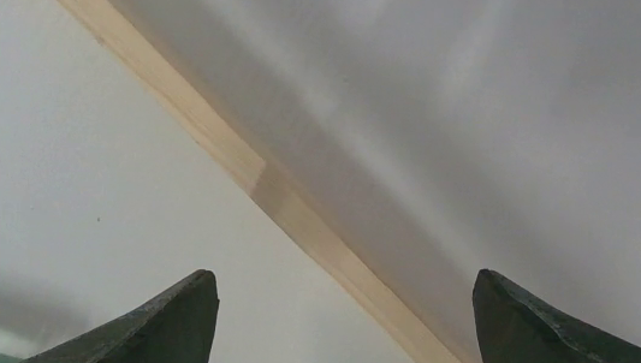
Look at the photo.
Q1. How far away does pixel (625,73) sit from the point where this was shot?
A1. 19.3 cm

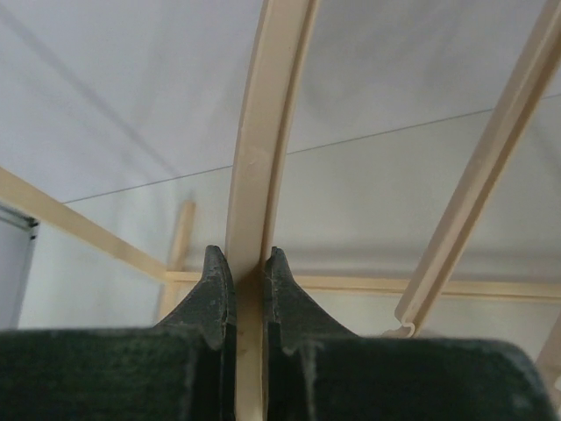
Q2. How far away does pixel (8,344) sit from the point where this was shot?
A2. 3.2 cm

